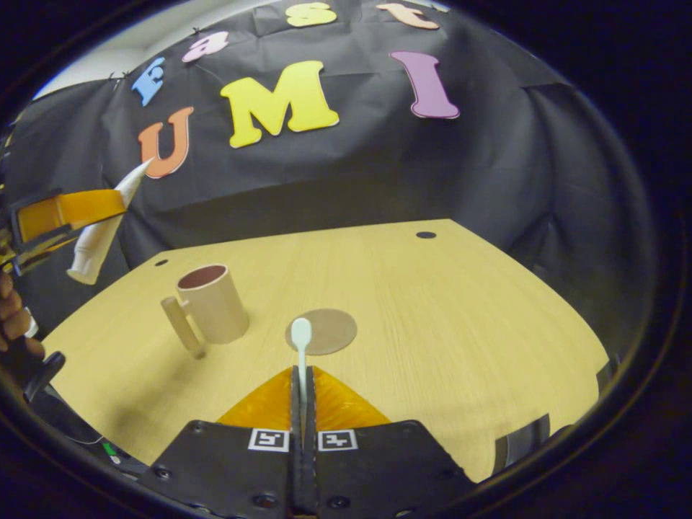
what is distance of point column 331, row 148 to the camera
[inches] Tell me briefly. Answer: About 22.4in.
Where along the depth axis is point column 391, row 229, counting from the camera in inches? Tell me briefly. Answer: Estimated at 25.7in.
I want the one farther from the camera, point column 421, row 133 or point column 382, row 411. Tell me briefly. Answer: Probably point column 421, row 133.
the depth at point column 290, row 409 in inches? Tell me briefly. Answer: Looks like 3.3in.
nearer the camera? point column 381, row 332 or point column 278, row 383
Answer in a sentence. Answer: The closer one is point column 278, row 383.
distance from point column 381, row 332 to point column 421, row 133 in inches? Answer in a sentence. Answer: That's roughly 23.1in.
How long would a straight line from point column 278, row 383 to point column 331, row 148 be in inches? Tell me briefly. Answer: Roughly 24.8in.
